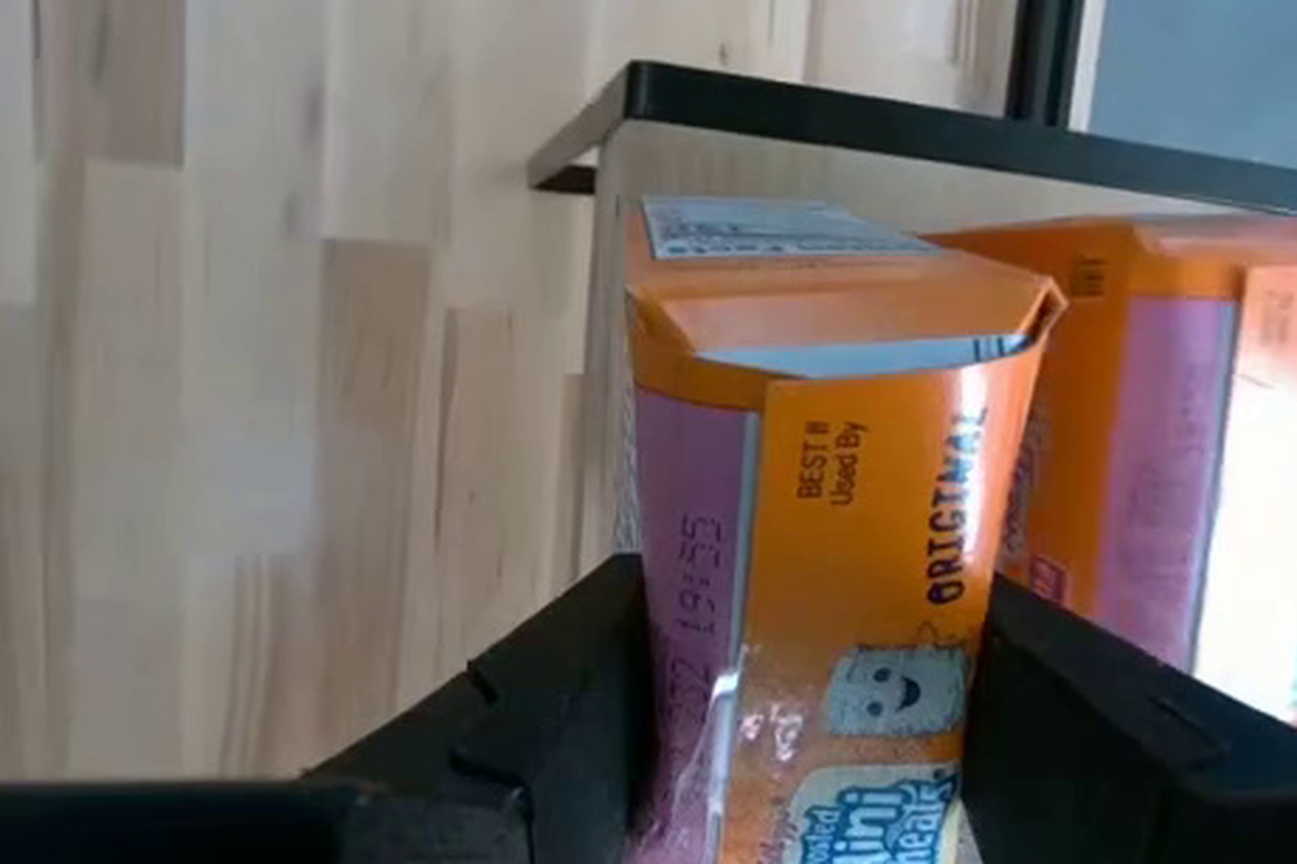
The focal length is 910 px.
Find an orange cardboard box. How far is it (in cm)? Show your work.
Position in the image: (834, 341)
Edge pixels: (647, 556), (995, 558)
Span in pixels = √((995 - 647)² + (558 - 556)²) = 348 px
Actual span ≈ 3.2 cm
Distance = focal length × actual span / span in pixels = 910 × 3.2 / 348 = 8.4 cm
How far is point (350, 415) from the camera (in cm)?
33.9
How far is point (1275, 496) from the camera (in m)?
0.122
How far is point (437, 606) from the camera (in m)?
0.361
